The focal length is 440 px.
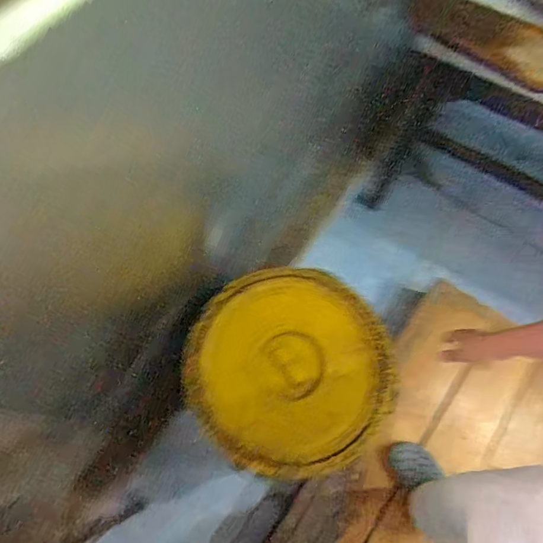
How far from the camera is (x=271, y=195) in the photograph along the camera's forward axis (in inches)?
51.72

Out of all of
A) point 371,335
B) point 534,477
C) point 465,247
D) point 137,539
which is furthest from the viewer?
point 465,247

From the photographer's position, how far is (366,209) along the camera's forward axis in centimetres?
145.3

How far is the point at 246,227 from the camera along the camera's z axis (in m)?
1.515

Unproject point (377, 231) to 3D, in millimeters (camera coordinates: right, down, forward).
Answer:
(376, -142, 1549)

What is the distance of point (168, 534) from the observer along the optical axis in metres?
1.266

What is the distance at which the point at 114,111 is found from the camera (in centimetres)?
81.8

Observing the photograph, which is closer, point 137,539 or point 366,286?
point 137,539

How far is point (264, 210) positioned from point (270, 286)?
1.457ft

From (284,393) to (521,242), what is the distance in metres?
1.226

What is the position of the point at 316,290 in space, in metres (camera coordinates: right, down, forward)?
(0.104, 0.043, 1.012)

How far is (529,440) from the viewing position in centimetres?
128.3

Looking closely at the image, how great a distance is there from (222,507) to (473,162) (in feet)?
4.416

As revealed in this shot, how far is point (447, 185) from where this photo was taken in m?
1.459

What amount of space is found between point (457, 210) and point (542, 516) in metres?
1.156

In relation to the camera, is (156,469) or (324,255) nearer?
(156,469)

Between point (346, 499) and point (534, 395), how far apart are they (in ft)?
2.056

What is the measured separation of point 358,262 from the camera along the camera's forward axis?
164.4 cm

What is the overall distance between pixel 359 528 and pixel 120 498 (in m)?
0.682

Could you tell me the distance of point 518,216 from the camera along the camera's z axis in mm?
1584

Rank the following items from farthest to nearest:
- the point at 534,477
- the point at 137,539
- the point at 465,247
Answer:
1. the point at 465,247
2. the point at 137,539
3. the point at 534,477

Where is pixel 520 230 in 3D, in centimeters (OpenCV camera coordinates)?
(92.2, -15.2, 161.1)

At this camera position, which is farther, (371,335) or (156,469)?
(156,469)
